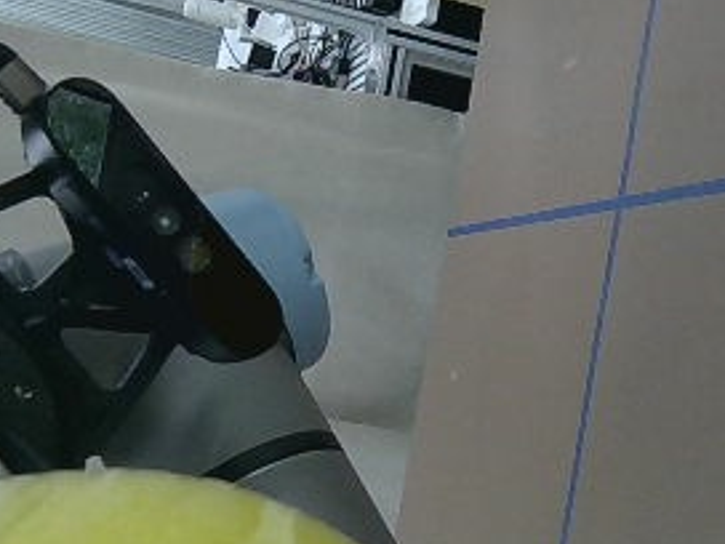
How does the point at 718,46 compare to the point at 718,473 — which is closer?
the point at 718,473

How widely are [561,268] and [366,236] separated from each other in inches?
33.00

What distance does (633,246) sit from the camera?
0.96 m

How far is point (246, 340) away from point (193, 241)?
3.0 cm

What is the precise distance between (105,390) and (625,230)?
702 mm

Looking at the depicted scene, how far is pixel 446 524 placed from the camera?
4.009 feet

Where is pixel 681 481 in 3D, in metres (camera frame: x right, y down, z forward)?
(0.216, 0.142, 0.829)

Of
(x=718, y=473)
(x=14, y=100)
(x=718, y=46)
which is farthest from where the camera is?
(x=718, y=46)

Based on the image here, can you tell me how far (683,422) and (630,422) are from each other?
7.2 cm

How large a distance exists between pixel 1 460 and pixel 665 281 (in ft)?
2.40

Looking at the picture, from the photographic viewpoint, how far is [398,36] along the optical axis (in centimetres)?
197.8

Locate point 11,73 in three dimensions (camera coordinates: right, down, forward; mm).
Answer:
(-92, -52, 324)

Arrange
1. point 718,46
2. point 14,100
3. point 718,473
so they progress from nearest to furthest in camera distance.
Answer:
point 14,100 → point 718,473 → point 718,46

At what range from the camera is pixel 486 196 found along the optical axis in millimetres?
1284

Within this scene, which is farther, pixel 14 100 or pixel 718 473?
pixel 718 473

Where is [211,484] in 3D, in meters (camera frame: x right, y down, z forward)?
(-0.017, 0.025, 0.142)

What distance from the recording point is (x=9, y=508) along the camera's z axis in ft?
0.44

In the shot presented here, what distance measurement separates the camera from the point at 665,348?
88.5cm

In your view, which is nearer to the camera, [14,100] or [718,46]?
[14,100]

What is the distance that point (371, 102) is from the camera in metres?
1.91

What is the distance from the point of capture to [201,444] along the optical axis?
375 mm

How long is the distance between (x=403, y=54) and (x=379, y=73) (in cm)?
5.7

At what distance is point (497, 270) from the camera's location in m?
1.22
